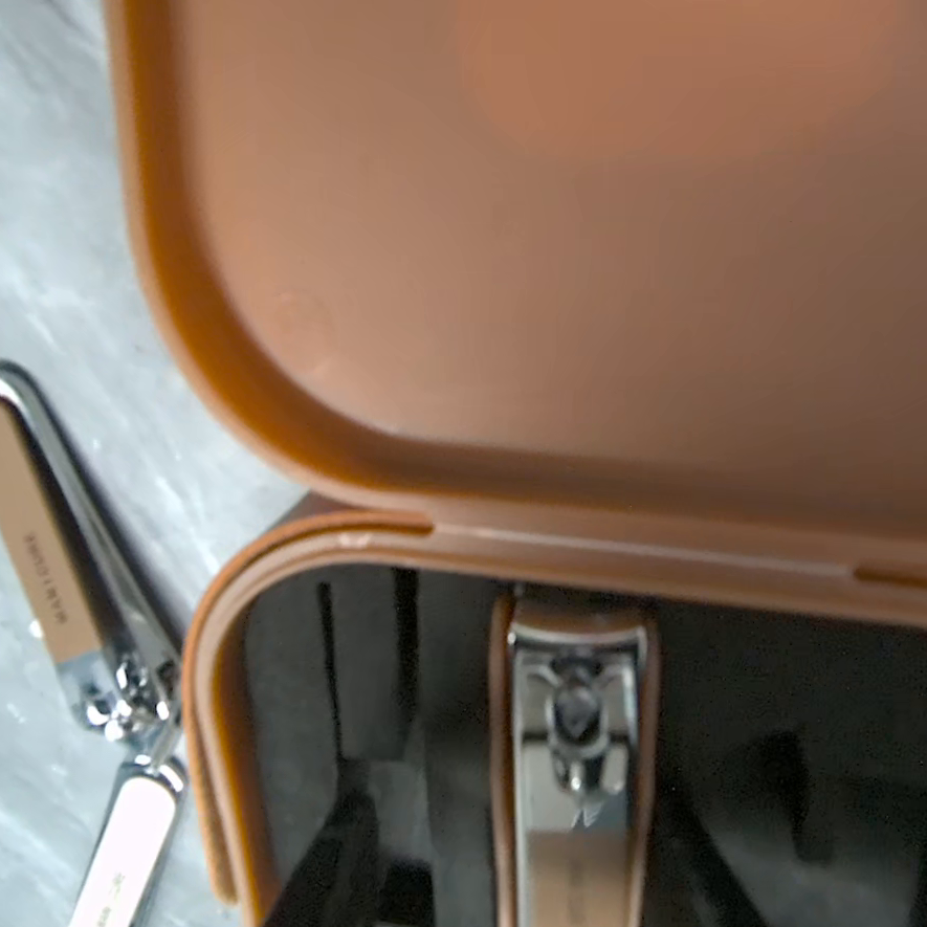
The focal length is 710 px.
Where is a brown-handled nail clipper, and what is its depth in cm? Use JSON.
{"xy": [573, 660], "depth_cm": 7.8}
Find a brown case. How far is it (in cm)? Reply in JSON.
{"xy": [516, 284], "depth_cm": 7.5}
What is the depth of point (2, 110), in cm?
9.0
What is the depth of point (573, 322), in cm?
7.5
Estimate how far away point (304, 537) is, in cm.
7.9
